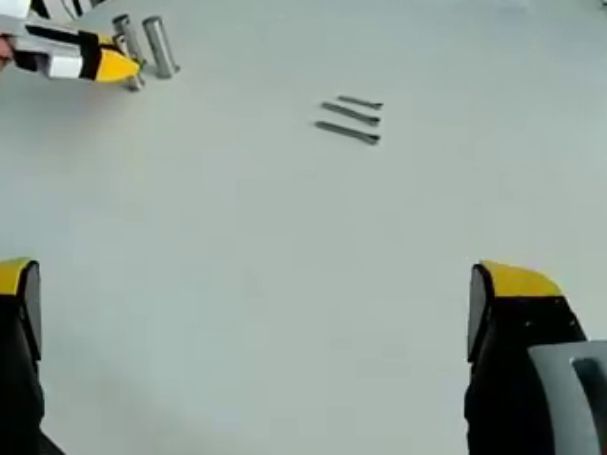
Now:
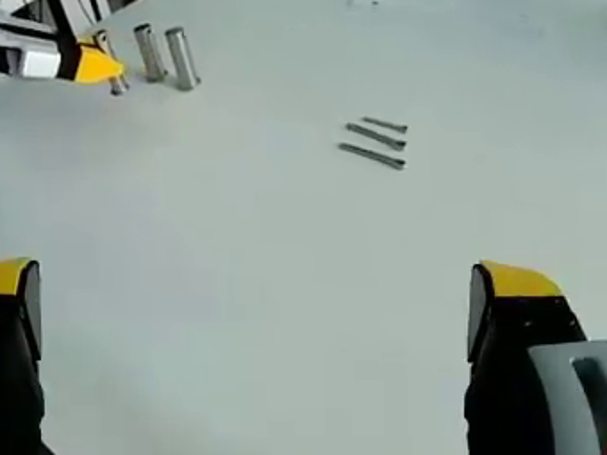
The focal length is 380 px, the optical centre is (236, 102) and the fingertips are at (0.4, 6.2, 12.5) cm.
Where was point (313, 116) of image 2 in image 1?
[291, 99]
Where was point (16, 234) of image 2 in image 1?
[9, 228]
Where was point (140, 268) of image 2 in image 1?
[127, 253]
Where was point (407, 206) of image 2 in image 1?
[384, 182]
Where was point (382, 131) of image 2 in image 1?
[357, 108]
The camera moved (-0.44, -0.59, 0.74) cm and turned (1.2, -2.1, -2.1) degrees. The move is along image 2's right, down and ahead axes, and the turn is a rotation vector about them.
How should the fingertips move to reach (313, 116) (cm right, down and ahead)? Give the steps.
In image 1: (291, 99)
Lens distortion: small
With the camera's turn undone = (291, 99) rotated by (-1.2, 2.1, 2.1) degrees = (305, 109)
Shift in x = 305 - 313 = -8 px, too small to triangulate
Depth by eye ~ 31.7 cm
Right of the camera ~ 6.5 cm
Down from the camera ~ 1.3 cm
Offset = (right, down, depth) - fingertips = (6.5, 1.3, 31.7) - (0.4, 6.2, 12.5) = (6.1, -4.9, 19.2) cm
If I closed now, would that point be between the fingertips? no
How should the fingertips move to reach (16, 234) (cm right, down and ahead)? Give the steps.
In image 1: (9, 228)
Lens distortion: too large to triangulate
Depth by eye ~ 25.6 cm
Right of the camera ~ -17.7 cm
Down from the camera ~ 10.7 cm
Offset = (right, down, depth) - fingertips = (-17.7, 10.7, 25.6) - (0.4, 6.2, 12.5) = (-18.1, 4.5, 13.1) cm
If I closed now, would that point be between the fingertips? no
